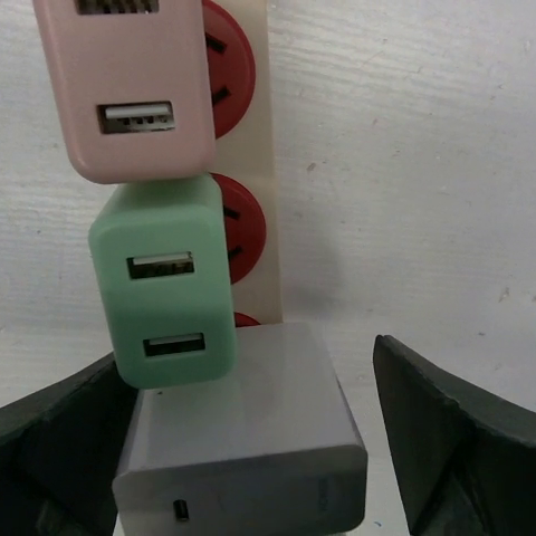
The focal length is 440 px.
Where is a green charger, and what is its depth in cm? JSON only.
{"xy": [163, 286], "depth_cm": 8.8}
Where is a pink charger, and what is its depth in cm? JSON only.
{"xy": [128, 89], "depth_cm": 7.5}
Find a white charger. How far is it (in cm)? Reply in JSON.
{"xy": [242, 446], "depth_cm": 9.5}
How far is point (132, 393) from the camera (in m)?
0.127
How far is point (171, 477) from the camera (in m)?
0.090
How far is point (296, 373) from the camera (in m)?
0.119
